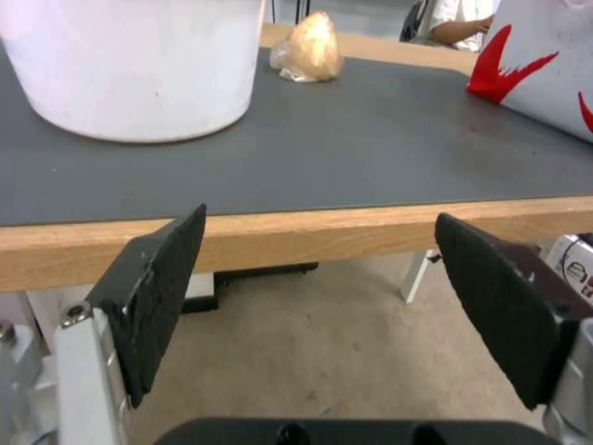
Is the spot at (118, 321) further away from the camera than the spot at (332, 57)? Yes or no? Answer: No
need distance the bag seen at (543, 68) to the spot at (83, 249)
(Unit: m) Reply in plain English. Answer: Just about 0.548m.
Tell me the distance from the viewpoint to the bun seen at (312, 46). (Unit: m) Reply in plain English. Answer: Around 0.384m.
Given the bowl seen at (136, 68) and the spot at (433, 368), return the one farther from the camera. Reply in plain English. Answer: The spot at (433, 368) is more distant.
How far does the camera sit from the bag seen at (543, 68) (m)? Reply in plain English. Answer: Approximately 0.410m.
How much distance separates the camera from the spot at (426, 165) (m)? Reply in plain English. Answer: I'd estimate 0.279m.
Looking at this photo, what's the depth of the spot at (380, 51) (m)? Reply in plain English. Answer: Close to 0.674m.
